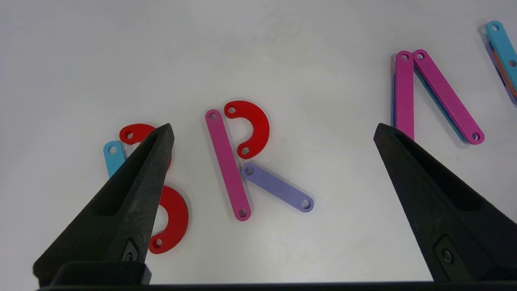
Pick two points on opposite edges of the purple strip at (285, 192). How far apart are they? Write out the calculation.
Physical size ≈ 8.9 cm
Edge pixels: (242, 166), (312, 208)
Apparent size = √((312 - 242)² + (208 - 166)²) = 82 px
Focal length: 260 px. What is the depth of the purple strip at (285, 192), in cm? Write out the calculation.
Distance from the camera = focal length × physical size / apparent size = 260 × 8.9 / 82 = 28.2 cm
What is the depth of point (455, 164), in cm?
29.8
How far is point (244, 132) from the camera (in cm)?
30.3
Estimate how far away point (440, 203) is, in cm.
7.9
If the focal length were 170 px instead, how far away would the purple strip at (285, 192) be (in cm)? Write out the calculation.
Distance from the camera = focal length × physical size / apparent size = 170 × 8.9 / 82 = 18.5 cm
